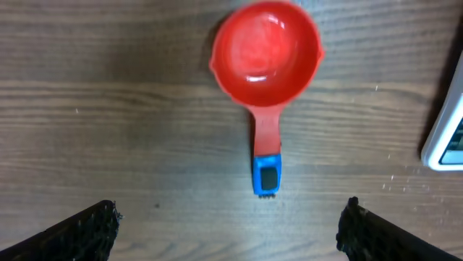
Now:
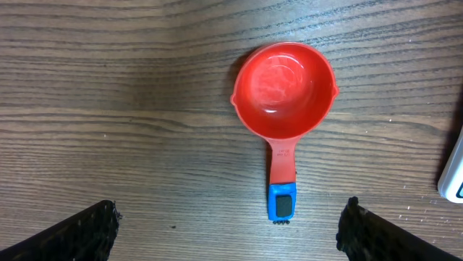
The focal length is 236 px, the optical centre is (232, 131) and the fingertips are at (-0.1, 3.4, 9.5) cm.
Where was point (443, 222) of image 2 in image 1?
[425, 190]
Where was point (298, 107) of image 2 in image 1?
[281, 73]
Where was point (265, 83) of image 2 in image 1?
[246, 48]
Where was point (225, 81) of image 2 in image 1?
[204, 48]
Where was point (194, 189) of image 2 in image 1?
[176, 165]
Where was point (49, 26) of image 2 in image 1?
out of view
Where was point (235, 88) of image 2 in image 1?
[214, 52]
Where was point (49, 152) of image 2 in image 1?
[15, 131]
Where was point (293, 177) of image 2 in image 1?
[278, 148]
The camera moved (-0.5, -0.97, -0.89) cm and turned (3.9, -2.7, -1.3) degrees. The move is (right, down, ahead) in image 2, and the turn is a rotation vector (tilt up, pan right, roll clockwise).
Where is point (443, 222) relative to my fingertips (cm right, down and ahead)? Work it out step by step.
Same point in image 1: (425, 190)
Lens distortion: small
Corrected for the turn = (425, 190) rotated by (-3.9, 2.7, 1.3) degrees = (447, 215)
Parallax in y = 215 − 222 = -7 px, too small to triangulate
Depth ≈ 21.0 cm
Right of the camera ≈ 19.1 cm
Down from the camera ≈ 8.2 cm
Offset = (right, down, depth) − fingertips = (19.1, 8.2, 21.0) − (-0.1, 3.4, 9.5) = (19.2, 4.8, 11.5) cm
Between the fingers? no
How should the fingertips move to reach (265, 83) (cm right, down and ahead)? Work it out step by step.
Same point in image 1: (246, 48)
Lens distortion: small
Corrected for the turn = (246, 48) rotated by (-3.9, 2.7, 1.3) degrees = (258, 66)
Parallax in y = 66 − 83 = -17 px
Pixels from centre = 66 − 131 = -65 px
Depth = (focal length × move down − pixels from centre × move ahead) ÷ parallax = (236 × (-0.97) − (-65) × (-0.89)) ÷ (-17) = (-228.92 − 57.85) ÷ (-17) = -286.77 ÷ (-17) = 16.9 cm
Right of the camera = (x − centre x) × depth ÷ focal length = (265 − 232) × 16.9 ÷ 236 = 2.4 cm
Down from the camera = (y − centre y) × depth ÷ focal length = (83 − 131) × 16.9 ÷ 236 = -3.4 cm
Offset = (right, down, depth) − fingertips = (2.4, -3.4, 16.9) − (-0.1, 3.4, 9.5) = (2.5, -6.8, 7.4) cm
Between the fingers? no
